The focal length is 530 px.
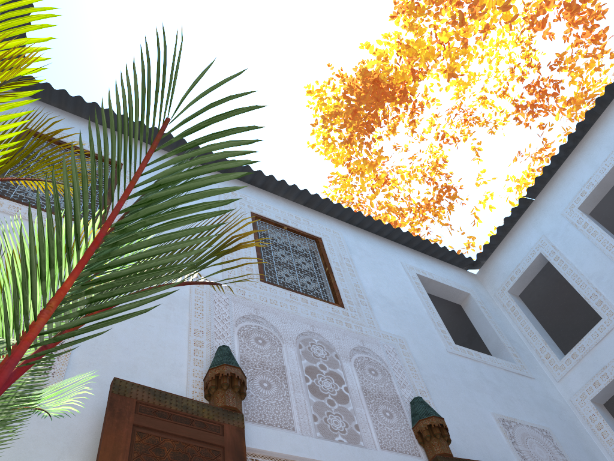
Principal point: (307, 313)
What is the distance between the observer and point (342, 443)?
2576 millimetres

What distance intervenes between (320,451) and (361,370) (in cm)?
81

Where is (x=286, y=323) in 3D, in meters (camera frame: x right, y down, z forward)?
(-0.12, 0.06, 3.16)

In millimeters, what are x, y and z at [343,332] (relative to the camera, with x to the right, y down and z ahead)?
(238, 121, 3396)

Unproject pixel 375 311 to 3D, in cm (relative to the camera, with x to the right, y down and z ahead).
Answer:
(50, -1, 383)

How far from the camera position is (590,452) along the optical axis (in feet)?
12.2

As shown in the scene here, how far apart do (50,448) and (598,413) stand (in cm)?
371

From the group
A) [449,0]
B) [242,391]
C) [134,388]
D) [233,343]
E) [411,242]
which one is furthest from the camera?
[449,0]

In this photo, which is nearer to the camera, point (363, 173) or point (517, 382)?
point (517, 382)

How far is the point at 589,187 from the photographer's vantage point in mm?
4553

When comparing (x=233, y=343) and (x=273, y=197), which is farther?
(x=273, y=197)

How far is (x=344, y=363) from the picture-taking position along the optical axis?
10.2 feet

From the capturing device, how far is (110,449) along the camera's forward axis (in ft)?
5.98

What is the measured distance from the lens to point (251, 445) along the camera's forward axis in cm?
228

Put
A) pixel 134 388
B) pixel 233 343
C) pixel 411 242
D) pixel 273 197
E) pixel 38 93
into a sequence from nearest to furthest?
pixel 134 388 < pixel 233 343 < pixel 38 93 < pixel 273 197 < pixel 411 242

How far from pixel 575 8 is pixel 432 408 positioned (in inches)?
257

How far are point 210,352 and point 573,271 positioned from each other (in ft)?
11.0

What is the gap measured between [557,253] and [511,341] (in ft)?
2.96

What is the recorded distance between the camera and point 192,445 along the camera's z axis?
2038 mm

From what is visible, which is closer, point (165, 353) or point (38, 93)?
point (165, 353)

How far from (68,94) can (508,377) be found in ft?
12.9

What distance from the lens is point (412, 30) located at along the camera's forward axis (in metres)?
8.41

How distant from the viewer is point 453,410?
130 inches
